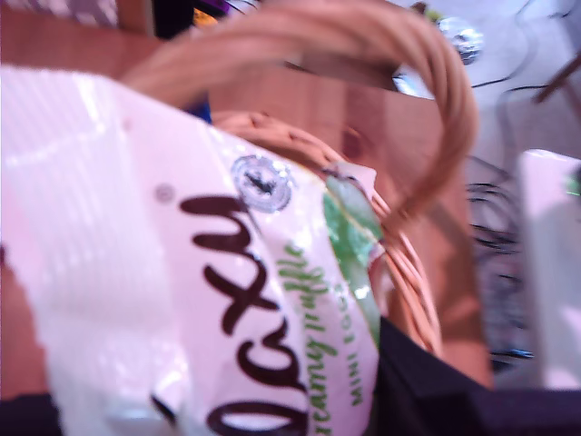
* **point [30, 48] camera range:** 406 millimeters
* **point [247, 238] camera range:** 73 millimeters
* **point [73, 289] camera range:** 62 millimeters
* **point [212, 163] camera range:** 73 millimeters
